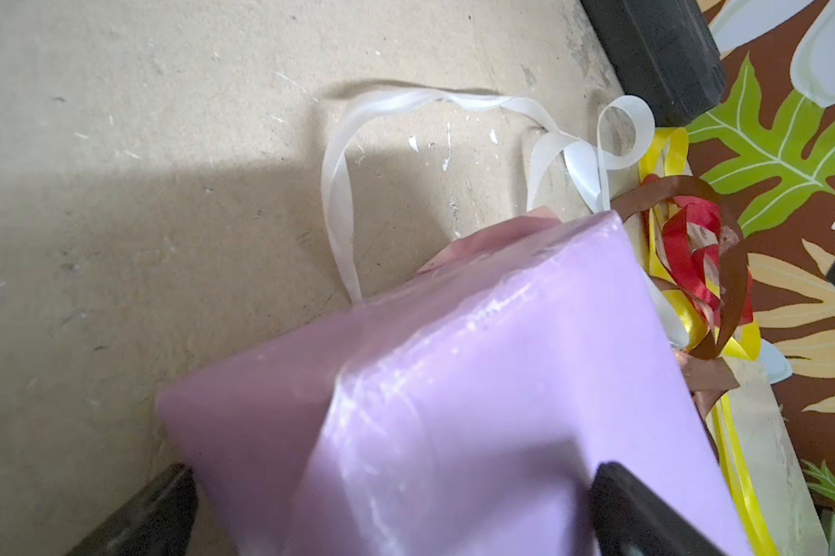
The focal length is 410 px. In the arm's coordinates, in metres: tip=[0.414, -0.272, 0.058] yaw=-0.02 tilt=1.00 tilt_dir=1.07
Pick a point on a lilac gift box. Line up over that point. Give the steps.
Lilac gift box: at (395, 447)
Spot straight below the gripper: (398, 488)
Gap right in the picture ≈ -0.023 m
Gap up in the picture ≈ 0.010 m
Picture right, in the arm's axes = (cos(yaw), sin(yaw)) = (cos(-0.02), sin(-0.02)) = (1.000, -0.020)
Picture up, in the arm's axes = (-sin(yaw), cos(yaw)) = (0.020, 1.000)
Move = gap right × picture right + gap up × picture up = -0.023 × (1.000, -0.020) + 0.010 × (0.020, 1.000) = (-0.023, 0.010) m
New position = tip + move = (0.414, -0.272) + (-0.023, 0.010) = (0.391, -0.262) m
Distance to move = √((-0.023)² + 0.010²) = 0.025 m
Lined up to begin with (within 0.02 m)? 0.025 ≥ 0.02, so no
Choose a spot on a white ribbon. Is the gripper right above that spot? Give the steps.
White ribbon: at (588, 160)
Spot straight below the gripper: (398, 488)
Gap right in the picture ≈ 0.227 m
Gap up in the picture ≈ 0.202 m
Picture right, in the arm's axes = (cos(yaw), sin(yaw)) = (cos(-0.02), sin(-0.02)) = (1.000, -0.020)
Picture up, in the arm's axes = (-sin(yaw), cos(yaw)) = (0.020, 1.000)
Move = gap right × picture right + gap up × picture up = 0.227 × (1.000, -0.020) + 0.202 × (0.020, 1.000) = (0.231, 0.197) m
New position = tip + move = (0.414, -0.272) + (0.231, 0.197) = (0.645, -0.075) m
Distance to move = √(0.231² + 0.197²) = 0.304 m
Lined up (within 0.02 m)? 0.304 ≥ 0.02, so no
